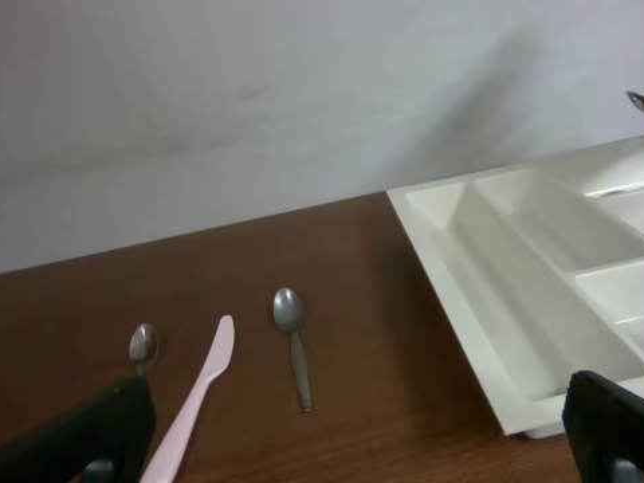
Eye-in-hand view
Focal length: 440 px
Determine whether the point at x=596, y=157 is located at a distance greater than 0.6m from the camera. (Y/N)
N
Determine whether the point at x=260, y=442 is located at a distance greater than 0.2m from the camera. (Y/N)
Y
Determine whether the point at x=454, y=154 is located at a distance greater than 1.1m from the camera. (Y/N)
N
